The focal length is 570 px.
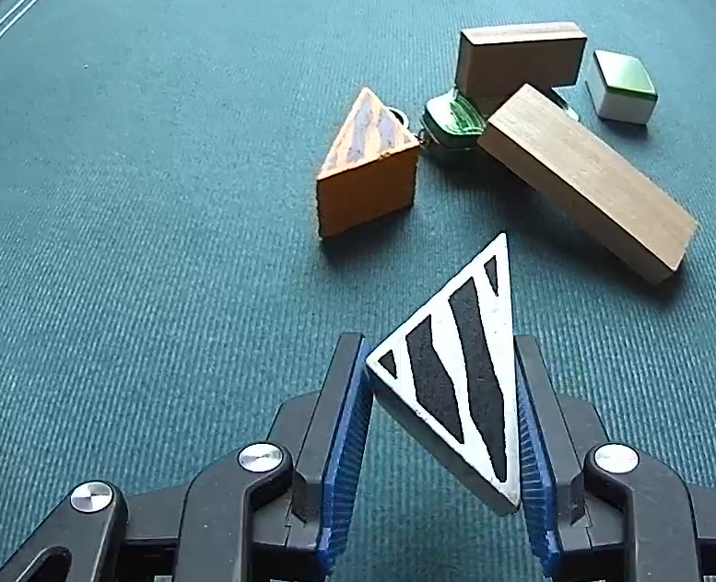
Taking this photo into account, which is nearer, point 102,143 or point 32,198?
point 32,198

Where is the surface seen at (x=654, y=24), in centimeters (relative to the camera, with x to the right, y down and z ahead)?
(21.2, -18.8, 33.3)

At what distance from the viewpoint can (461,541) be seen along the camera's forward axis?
0.14 m

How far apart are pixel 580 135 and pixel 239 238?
0.14m

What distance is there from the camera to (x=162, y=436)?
0.16 m

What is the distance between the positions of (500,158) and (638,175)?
0.06 meters

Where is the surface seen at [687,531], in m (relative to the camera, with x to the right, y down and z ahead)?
(0.042, 0.035, 0.062)

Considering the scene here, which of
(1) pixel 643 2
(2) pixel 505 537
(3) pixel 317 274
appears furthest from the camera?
(1) pixel 643 2

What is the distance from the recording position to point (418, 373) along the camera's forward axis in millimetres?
102

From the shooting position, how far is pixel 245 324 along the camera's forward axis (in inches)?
7.29

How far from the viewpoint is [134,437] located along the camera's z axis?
0.524ft

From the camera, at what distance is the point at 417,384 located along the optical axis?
100mm

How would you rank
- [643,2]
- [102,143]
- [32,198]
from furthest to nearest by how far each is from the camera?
[643,2] > [102,143] > [32,198]

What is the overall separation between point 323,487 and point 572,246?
160 millimetres

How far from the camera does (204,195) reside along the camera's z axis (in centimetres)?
22.0

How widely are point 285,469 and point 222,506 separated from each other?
0.47 inches

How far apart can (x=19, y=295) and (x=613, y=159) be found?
23.4 centimetres

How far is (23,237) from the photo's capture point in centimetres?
20.5

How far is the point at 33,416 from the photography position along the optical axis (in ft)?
0.53

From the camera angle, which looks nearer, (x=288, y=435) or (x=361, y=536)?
(x=288, y=435)

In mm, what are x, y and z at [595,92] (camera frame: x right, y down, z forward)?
(122, -100, 260)

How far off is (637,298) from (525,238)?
0.05 meters

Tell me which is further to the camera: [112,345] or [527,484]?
[112,345]
